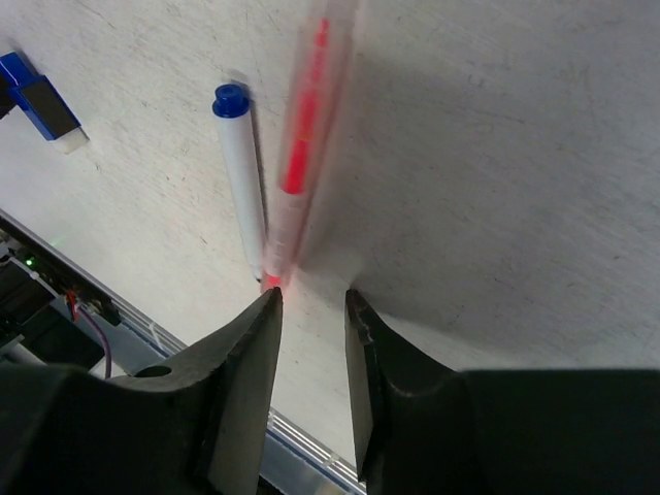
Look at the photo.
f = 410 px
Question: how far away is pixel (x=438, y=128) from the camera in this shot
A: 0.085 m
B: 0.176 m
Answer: A

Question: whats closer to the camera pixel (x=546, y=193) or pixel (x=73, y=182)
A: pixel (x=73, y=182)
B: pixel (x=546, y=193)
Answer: B

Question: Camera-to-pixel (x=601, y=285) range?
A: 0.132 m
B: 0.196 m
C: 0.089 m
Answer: C

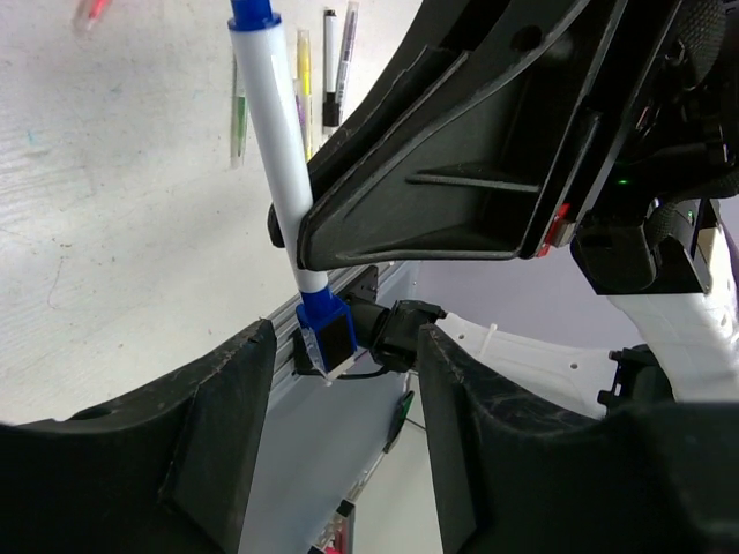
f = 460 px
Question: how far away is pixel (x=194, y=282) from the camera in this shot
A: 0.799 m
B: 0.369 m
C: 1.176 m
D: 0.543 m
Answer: B

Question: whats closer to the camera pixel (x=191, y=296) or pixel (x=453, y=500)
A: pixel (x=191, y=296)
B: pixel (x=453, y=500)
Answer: B

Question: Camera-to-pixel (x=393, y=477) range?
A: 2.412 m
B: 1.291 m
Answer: B

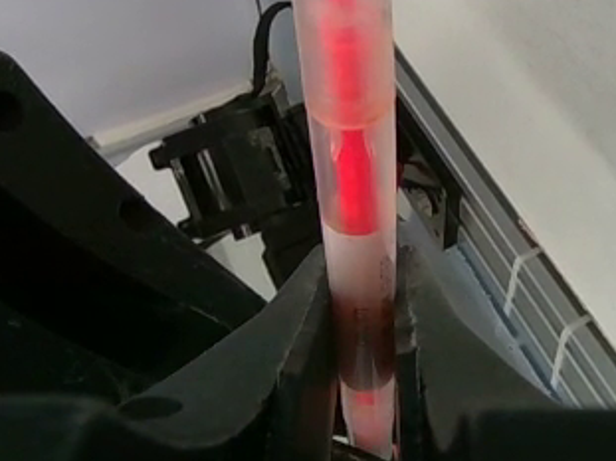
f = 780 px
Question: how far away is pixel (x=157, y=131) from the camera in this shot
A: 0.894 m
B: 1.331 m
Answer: A

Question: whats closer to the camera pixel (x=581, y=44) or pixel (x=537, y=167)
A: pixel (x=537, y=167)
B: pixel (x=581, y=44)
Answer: B

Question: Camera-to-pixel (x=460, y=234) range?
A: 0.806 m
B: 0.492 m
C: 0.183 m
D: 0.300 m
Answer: B

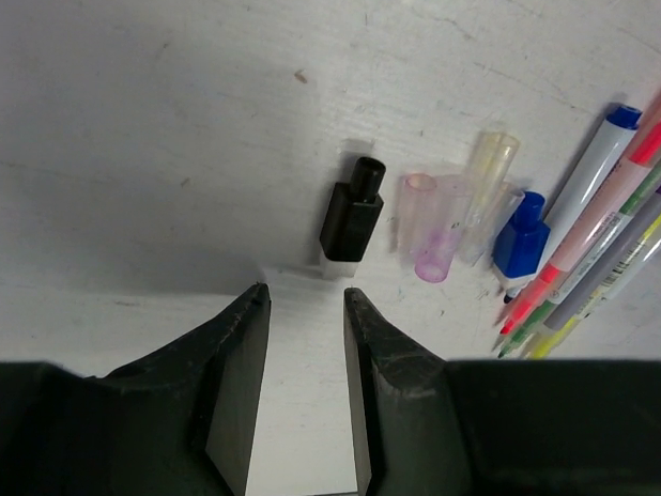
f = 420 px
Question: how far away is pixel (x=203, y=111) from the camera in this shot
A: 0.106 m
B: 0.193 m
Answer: A

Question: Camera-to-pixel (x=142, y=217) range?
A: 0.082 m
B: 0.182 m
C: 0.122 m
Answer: C

